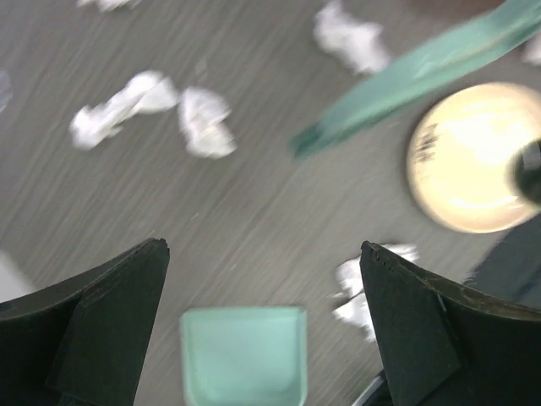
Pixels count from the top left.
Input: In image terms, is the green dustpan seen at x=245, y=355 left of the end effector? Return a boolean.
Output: true
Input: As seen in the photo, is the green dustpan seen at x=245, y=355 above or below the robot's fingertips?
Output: below
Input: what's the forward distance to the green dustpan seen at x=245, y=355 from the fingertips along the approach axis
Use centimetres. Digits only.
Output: 3.4
